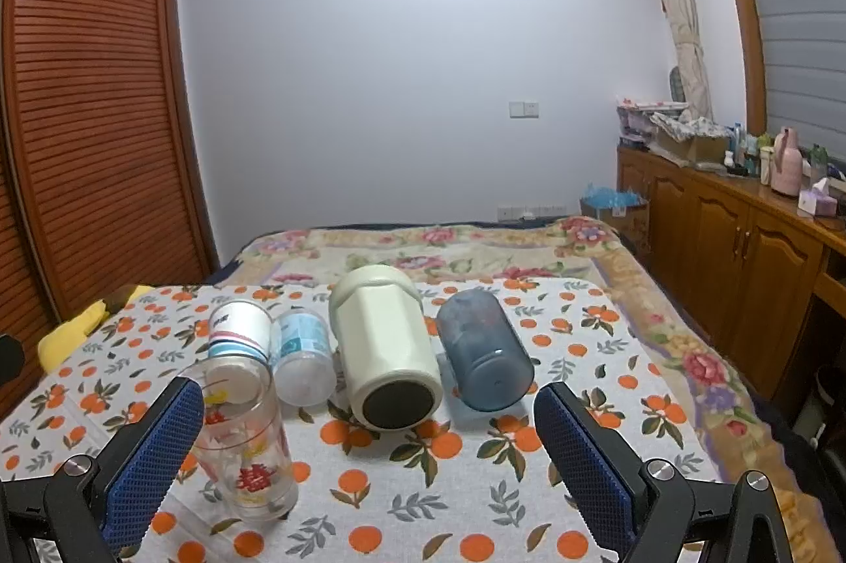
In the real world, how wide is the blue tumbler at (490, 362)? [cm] It's about 6 centimetres across.
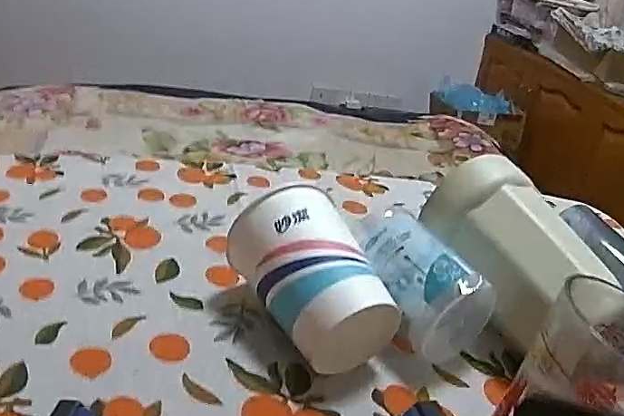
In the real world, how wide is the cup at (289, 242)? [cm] It's about 6 centimetres across.
